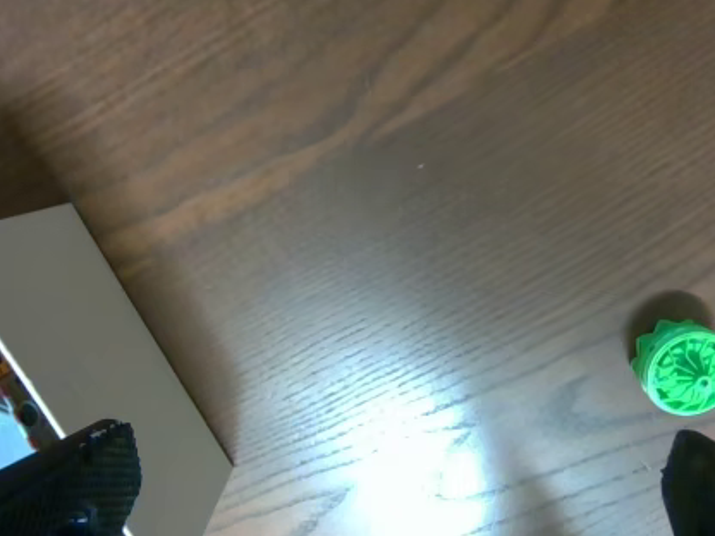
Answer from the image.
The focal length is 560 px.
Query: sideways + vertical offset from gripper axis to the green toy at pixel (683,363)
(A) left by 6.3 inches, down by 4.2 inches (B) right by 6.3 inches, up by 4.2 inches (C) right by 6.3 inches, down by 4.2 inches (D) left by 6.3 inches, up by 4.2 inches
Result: C
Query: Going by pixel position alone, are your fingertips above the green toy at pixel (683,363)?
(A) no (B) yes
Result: A
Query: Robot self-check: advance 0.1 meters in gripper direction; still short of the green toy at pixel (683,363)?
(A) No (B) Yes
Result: B
